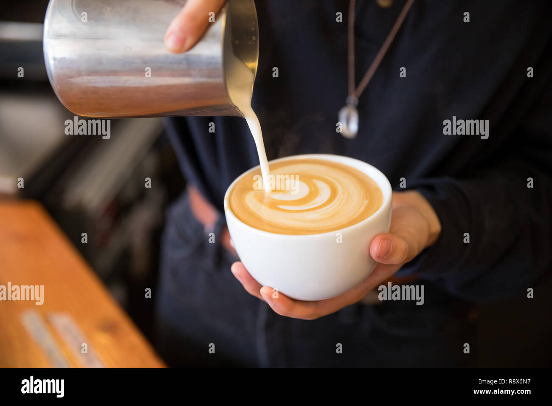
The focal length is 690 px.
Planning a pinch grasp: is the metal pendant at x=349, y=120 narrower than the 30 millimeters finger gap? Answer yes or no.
Yes.
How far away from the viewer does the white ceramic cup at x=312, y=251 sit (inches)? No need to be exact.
17 inches.
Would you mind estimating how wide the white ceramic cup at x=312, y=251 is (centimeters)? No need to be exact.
10 centimeters.
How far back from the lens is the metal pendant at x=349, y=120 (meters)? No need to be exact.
0.59 meters.
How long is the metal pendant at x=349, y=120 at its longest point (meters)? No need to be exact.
0.04 meters.
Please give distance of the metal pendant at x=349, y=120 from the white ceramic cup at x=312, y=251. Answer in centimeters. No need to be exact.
19 centimeters.
